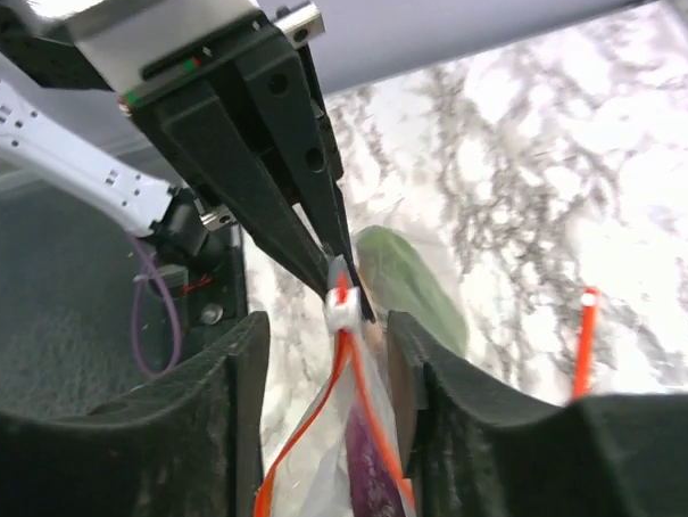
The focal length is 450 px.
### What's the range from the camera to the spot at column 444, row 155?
around 64.9cm

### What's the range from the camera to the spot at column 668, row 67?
around 62.9cm

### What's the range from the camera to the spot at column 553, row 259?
around 55.3cm

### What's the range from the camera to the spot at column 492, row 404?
around 7.1cm

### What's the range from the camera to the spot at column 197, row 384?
around 8.5cm

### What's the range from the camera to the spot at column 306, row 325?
around 59.0cm

